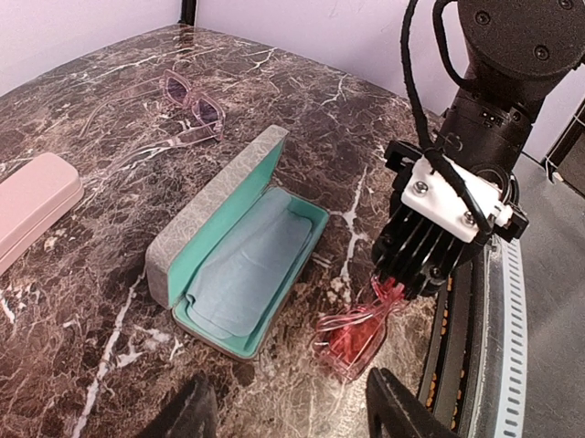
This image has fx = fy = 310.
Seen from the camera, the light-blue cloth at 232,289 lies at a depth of 9.2 inches.
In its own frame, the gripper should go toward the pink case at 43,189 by 8.7 inches left and 0.9 inches up.
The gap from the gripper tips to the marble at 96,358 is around 6.5 inches.
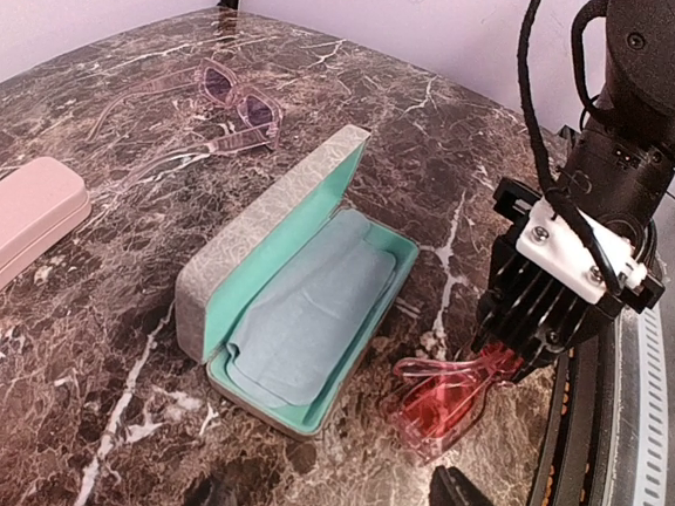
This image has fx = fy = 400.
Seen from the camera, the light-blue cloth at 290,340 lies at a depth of 8.8 inches.
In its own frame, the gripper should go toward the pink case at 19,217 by 8.0 inches left and 1.5 inches up.
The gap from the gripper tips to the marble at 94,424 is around 5.8 inches.
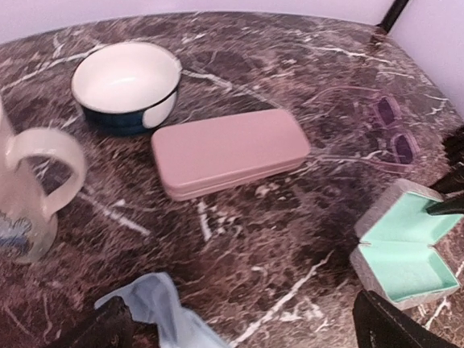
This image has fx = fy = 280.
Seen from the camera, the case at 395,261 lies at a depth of 9.6 inches.
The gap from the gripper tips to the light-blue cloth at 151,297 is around 4.9 inches.
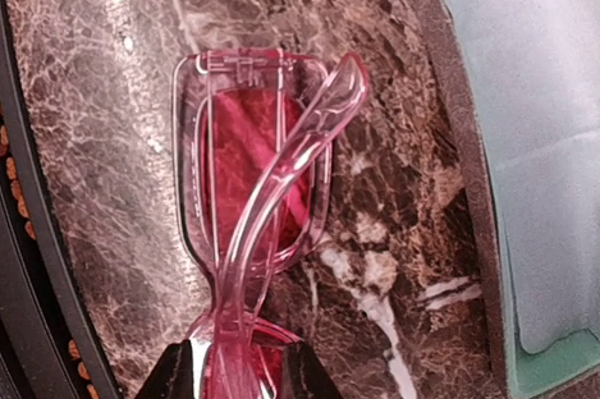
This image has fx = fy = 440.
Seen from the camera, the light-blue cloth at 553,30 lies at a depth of 4.3 inches.
